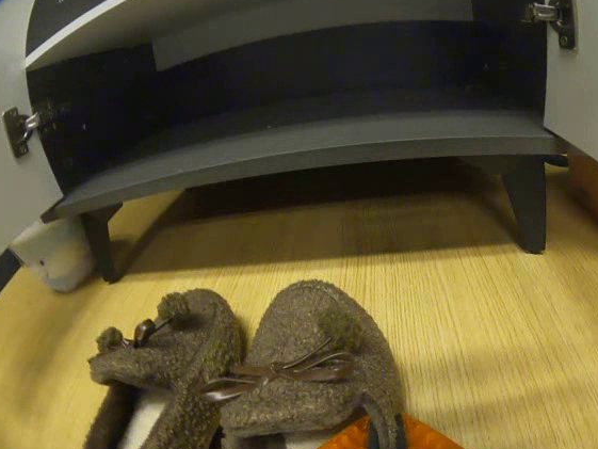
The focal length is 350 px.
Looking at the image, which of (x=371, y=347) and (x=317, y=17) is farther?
(x=317, y=17)

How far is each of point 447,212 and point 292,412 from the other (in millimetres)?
311

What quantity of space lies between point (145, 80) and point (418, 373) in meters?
0.604

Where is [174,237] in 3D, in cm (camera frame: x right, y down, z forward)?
(-17.5, 1.6, 45.5)

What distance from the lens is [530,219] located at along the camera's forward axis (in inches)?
10.13

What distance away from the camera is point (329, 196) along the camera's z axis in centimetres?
44.9

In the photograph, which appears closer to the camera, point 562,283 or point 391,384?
point 391,384

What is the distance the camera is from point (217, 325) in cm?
22.1

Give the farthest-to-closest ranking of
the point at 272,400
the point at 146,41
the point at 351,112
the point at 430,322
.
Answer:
1. the point at 146,41
2. the point at 351,112
3. the point at 430,322
4. the point at 272,400

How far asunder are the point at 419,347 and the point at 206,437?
0.161m

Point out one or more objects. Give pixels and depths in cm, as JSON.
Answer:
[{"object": "shoe cabinet", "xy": [294, 145], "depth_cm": 26.0}]

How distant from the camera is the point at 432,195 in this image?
1.306ft

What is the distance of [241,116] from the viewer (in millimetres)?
434

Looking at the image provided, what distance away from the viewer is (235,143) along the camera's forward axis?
0.306 m

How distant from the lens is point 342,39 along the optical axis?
17.31 inches

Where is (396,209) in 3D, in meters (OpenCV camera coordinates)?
(0.112, -0.021, 0.386)

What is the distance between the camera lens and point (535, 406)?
146 millimetres

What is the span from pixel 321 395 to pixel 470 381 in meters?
0.122
